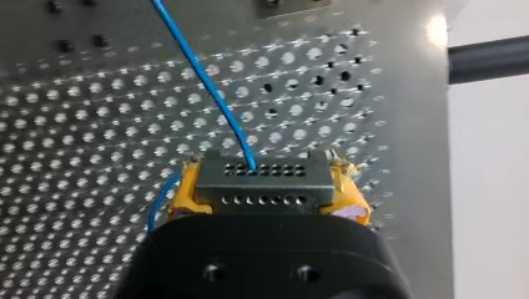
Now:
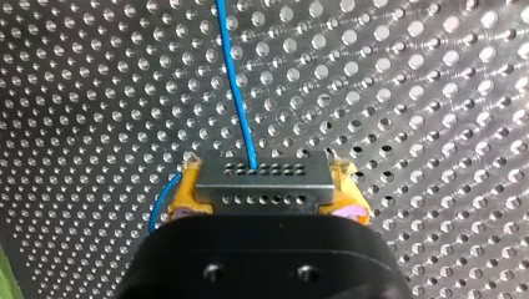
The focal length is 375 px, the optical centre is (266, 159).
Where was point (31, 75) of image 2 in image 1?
out of view
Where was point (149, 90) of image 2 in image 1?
out of view
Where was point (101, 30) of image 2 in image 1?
out of view
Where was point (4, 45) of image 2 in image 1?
out of view
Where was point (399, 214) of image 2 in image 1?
out of view
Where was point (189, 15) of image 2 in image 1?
out of view
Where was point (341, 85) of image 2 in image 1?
[60, 251]
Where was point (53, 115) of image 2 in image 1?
out of view
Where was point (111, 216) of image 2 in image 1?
out of view
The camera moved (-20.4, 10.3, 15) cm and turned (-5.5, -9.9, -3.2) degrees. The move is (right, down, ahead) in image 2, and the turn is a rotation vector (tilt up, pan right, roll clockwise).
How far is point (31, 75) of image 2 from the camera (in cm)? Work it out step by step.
Match in image 1: out of view, so can't triangulate
Depth by eye ≈ 37.1 cm
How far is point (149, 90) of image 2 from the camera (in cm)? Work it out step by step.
Match in image 1: out of view, so can't triangulate
Depth by eye ≈ 33.7 cm
